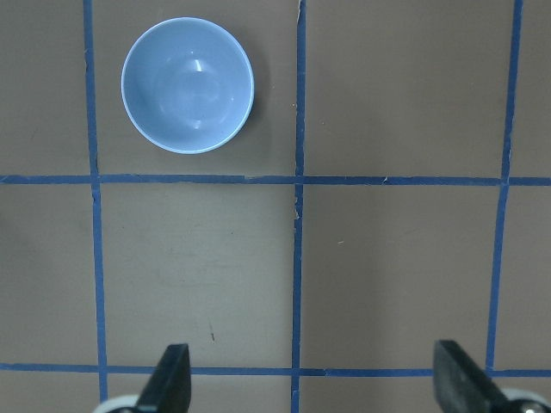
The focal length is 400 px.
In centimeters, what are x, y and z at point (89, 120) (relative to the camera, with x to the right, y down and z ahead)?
(-21.9, -10.2, 46.3)

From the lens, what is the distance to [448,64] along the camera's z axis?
1.483 feet

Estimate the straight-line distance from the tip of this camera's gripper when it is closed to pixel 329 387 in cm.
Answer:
38.0

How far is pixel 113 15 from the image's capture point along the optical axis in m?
0.450

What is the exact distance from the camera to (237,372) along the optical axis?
1.629ft

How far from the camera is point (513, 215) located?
0.471m

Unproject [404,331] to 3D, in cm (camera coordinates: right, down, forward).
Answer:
(15.5, 15.1, 48.9)

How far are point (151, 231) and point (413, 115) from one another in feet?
1.102

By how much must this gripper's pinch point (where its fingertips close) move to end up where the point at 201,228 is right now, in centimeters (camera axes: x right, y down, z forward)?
(-10.4, -3.3, 31.6)

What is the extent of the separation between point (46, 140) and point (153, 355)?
28.9cm

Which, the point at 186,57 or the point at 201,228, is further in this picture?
the point at 201,228

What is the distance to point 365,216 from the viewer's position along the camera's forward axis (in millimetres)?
473

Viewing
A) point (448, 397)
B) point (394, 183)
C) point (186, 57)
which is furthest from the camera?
point (394, 183)

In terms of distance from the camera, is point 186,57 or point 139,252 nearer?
point 186,57

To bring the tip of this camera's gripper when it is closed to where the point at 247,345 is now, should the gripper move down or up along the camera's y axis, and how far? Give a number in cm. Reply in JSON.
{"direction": "down", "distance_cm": 11.2}

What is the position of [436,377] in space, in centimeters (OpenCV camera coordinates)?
(5.7, 6.1, 14.3)

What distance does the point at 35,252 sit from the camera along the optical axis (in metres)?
0.482

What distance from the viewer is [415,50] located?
45.1 cm

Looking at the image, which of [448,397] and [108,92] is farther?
[108,92]

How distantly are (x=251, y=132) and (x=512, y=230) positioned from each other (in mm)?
329

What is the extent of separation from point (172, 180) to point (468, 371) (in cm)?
40.3

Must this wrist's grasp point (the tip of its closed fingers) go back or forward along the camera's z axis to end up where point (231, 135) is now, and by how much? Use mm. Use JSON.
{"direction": "forward", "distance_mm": 247}

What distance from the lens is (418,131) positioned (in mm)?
461

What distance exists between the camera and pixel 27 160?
0.469 meters

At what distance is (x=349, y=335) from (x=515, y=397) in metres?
0.224

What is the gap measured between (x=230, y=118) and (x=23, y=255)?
0.303 meters

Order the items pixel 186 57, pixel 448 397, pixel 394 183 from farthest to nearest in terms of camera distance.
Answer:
pixel 394 183, pixel 186 57, pixel 448 397
